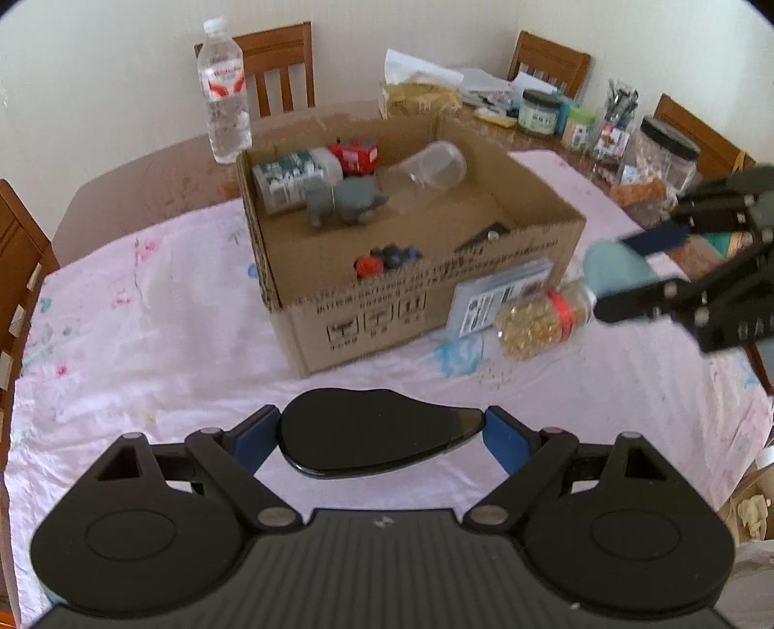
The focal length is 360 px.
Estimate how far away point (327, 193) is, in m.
0.299
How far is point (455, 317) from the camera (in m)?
0.251
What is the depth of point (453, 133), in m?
0.380
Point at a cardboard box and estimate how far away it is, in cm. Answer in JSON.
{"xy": [426, 291], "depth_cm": 22.8}
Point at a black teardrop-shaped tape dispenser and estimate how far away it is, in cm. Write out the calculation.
Location: (373, 433)
Endpoints: (276, 433), (478, 433)
Size in pixels = 478 - 276 = 202 px
True size ~ 7.9 cm
Depth = focal length * true size / size in pixels = 360 * 7.9 / 202 = 14.1 cm
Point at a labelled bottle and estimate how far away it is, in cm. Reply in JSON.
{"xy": [290, 179], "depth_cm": 31.5}
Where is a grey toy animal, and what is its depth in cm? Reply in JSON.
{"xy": [346, 201], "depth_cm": 29.9}
